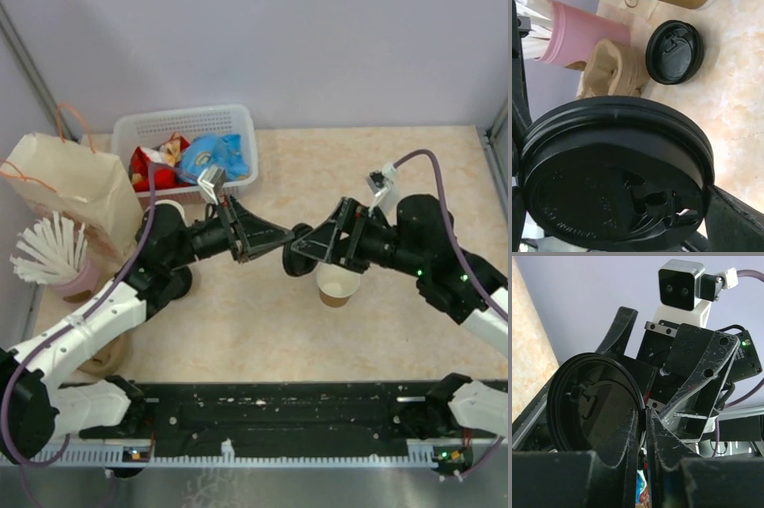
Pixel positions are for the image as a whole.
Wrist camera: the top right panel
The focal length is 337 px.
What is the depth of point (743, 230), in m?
0.102
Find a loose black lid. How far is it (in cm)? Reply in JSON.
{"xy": [673, 52], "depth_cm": 49.8}
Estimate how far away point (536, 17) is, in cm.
52.8
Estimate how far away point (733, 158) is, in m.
0.432
